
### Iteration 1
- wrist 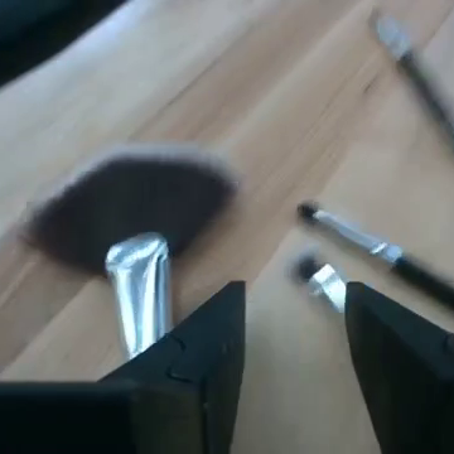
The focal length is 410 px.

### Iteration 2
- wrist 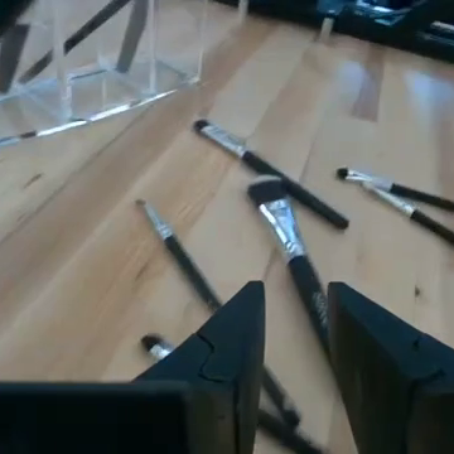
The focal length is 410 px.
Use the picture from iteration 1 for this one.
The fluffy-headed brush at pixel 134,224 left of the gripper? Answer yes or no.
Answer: yes

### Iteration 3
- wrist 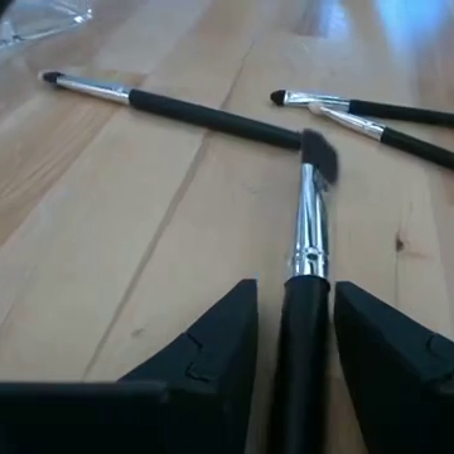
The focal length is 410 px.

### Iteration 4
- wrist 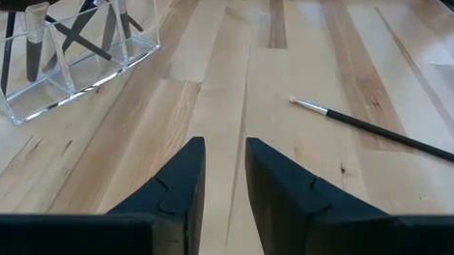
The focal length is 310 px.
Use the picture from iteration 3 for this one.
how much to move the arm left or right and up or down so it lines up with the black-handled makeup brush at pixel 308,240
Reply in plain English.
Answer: In its own frame, the gripper should go toward the black-handled makeup brush at pixel 308,240 by 0.4 cm to the right and 1.0 cm up.
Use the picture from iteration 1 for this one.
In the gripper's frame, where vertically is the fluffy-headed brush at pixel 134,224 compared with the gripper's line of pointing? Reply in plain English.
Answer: From the hand camera's perspective, the fluffy-headed brush at pixel 134,224 is offset from the gripper centerline by 0.6 cm up.
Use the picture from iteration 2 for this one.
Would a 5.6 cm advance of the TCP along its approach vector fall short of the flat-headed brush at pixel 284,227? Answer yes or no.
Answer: yes
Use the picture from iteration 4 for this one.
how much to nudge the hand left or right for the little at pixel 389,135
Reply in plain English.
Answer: The left/right displacement of the little at pixel 389,135 relative to the tool tip is 14.4 cm to the right.
